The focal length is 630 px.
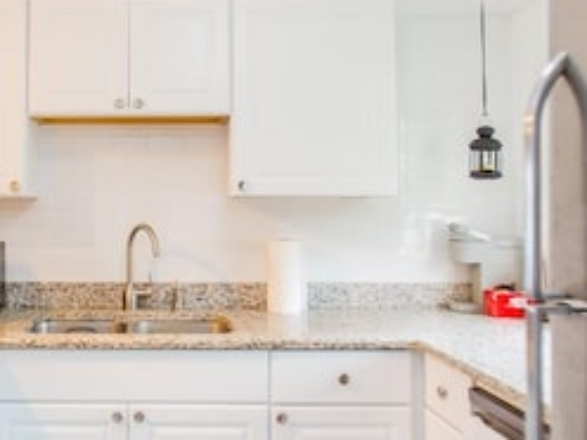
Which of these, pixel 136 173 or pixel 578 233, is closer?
pixel 578 233

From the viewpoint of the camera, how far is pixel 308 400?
216cm

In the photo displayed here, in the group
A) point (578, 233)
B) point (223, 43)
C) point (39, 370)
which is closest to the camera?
point (578, 233)

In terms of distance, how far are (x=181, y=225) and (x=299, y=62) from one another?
825mm

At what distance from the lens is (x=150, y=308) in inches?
102

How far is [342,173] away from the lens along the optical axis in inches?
98.8

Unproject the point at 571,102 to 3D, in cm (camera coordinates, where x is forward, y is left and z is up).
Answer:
(102, -38, 17)

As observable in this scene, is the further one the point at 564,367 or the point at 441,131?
the point at 441,131

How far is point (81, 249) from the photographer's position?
8.38 feet

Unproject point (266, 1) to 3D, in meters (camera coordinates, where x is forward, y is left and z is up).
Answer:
(2.41, 0.12, 0.84)

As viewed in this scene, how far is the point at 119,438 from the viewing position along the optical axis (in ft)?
6.60

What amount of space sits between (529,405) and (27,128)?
1.87 meters

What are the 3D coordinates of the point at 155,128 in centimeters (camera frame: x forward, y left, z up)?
(261, 60, 39)

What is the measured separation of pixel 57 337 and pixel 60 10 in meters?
1.22

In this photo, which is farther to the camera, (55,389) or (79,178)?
(79,178)

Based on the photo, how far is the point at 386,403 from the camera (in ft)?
7.27

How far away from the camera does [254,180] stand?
8.01 ft

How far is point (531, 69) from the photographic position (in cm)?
288

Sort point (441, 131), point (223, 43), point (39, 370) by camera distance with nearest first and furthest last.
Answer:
point (39, 370) → point (223, 43) → point (441, 131)

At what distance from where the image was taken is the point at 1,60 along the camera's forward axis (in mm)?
2168

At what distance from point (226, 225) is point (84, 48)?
0.95 metres

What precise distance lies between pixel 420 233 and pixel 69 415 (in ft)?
5.43

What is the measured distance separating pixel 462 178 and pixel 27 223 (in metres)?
1.88
